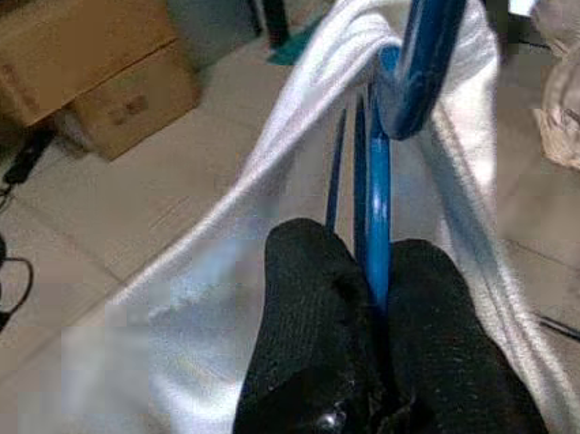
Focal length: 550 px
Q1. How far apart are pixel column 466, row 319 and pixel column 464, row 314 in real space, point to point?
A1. About 0.1 cm, straight-line.

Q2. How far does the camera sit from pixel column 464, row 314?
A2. 6.9 cm, roughly.

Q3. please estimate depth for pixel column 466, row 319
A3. Around 6.8 cm.

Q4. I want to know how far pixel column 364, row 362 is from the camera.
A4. 6.2 cm.

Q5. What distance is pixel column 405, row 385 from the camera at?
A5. Close to 6.2 cm.

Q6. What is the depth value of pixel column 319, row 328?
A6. Maybe 6.6 cm.

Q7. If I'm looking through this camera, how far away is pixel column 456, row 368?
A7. I'd say 6.1 cm.

